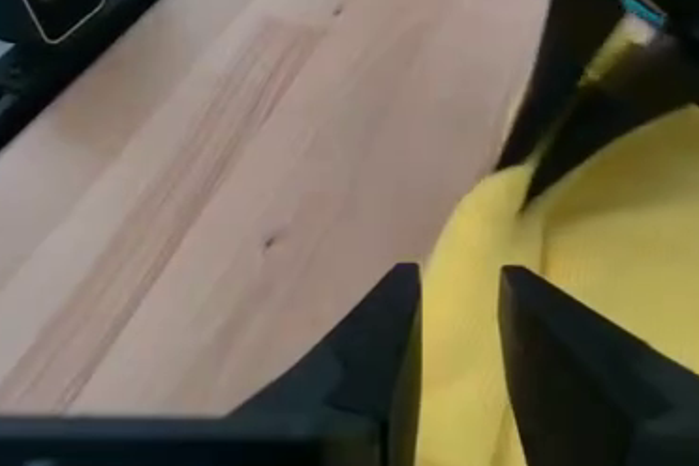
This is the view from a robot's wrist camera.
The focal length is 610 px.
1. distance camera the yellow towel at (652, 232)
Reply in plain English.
Looks like 22.4 cm.
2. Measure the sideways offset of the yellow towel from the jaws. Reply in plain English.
Estimate: 8.4 cm to the right.
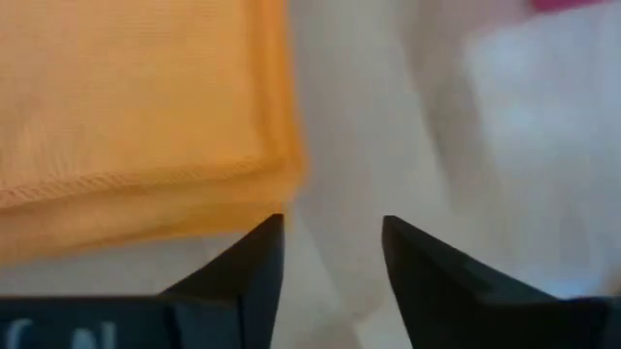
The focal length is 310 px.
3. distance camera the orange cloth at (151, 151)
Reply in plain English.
Looks like 12.3 cm.
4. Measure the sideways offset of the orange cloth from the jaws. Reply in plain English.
Estimate: 7.3 cm to the left.
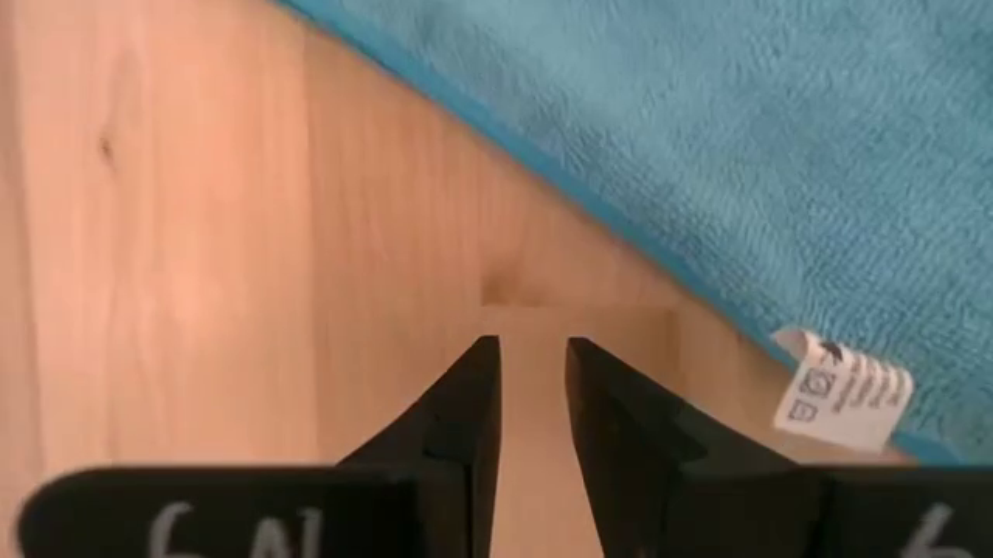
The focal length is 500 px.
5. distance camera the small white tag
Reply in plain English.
Looks like 10.6 cm.
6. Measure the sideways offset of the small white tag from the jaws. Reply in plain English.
Estimate: 6.5 cm to the right.
